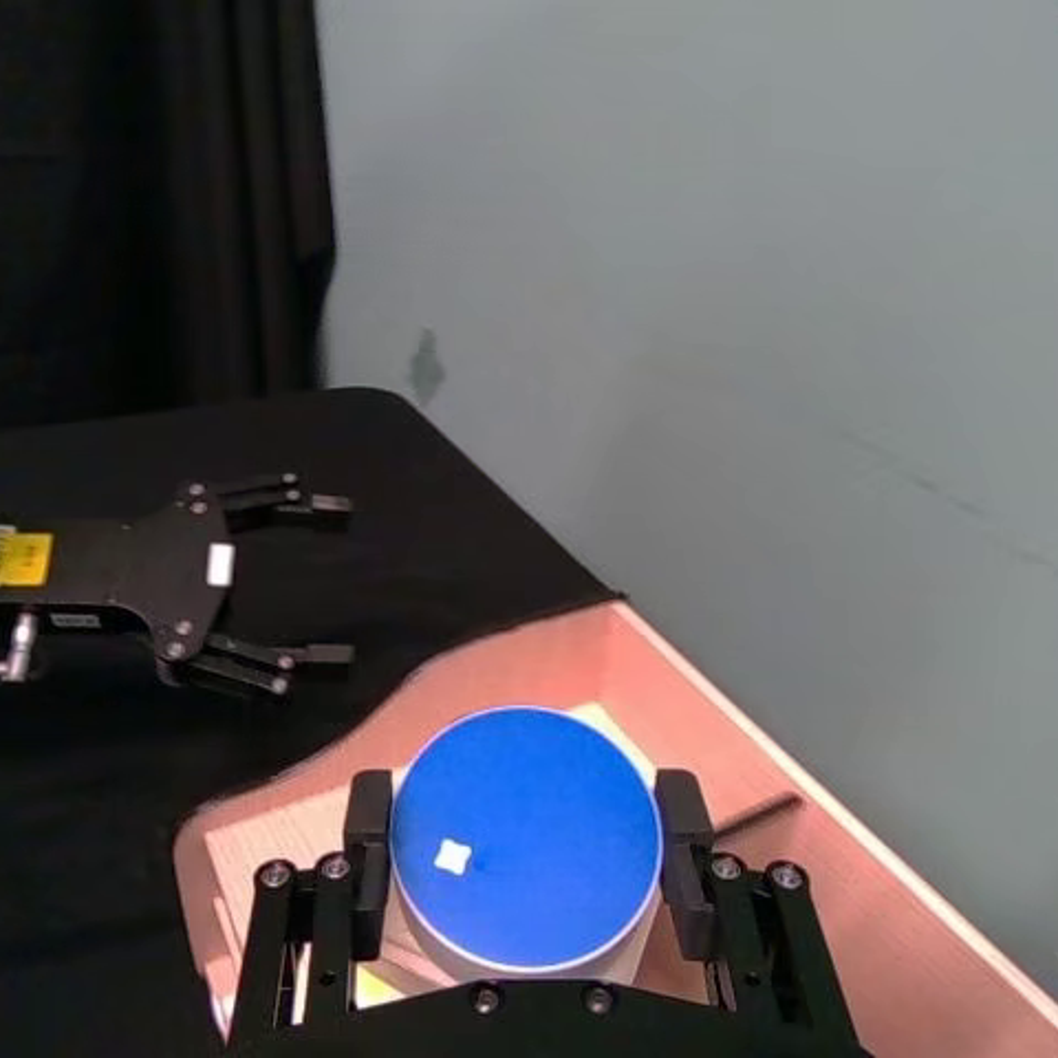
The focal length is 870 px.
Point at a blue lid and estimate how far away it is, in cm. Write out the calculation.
Pixel: (525, 827)
Opposite edges: (393, 839), (660, 839)
Apparent span = 660 - 393 = 267 px
Actual span ≈ 4.6 cm
Depth = focal length · actual span / apparent span = 870 · 4.6 / 267 = 15.0 cm
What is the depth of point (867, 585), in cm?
42.1
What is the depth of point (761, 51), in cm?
40.8
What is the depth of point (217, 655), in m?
0.342
